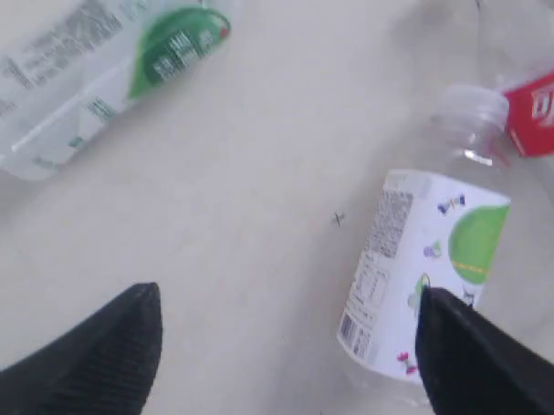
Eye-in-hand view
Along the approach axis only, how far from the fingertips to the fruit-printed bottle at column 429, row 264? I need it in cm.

10.7 cm.

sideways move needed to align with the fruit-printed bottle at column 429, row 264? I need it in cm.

7.1 cm right or so.

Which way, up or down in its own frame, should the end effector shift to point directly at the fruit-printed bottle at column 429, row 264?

The gripper should go down.

